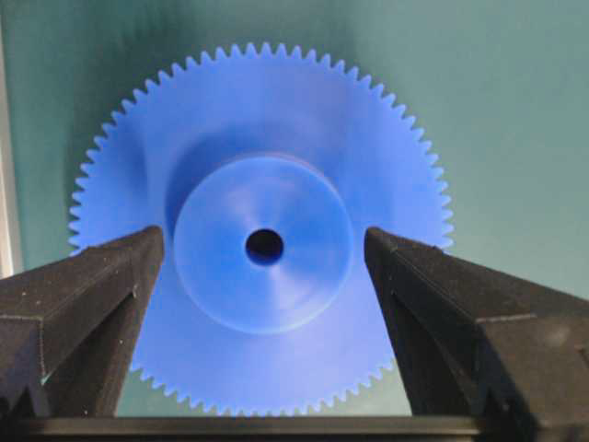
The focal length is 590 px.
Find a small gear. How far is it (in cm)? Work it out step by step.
Location: (262, 230)
Endpoints: (187, 60), (346, 392)
Apparent span = sqrt((346 - 187)^2 + (392 - 60)^2) = 368 px
Actual span ≈ 11.7 cm
Distance from the camera = focal length * actual span / apparent span = 590 * 11.7 / 368 = 18.8 cm
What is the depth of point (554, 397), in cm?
8.6
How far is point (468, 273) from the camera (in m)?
0.120
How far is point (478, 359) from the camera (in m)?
0.099
